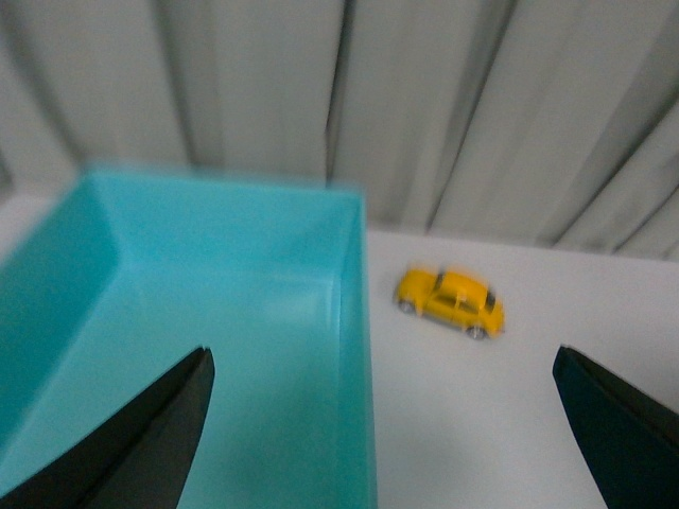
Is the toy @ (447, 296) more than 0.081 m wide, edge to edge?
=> nope
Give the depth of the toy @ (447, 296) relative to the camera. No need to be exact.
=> 0.39 m
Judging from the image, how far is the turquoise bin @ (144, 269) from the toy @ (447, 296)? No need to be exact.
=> 0.29 m
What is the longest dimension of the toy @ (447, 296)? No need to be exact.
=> 0.10 m
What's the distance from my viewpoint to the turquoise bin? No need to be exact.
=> 0.42 m
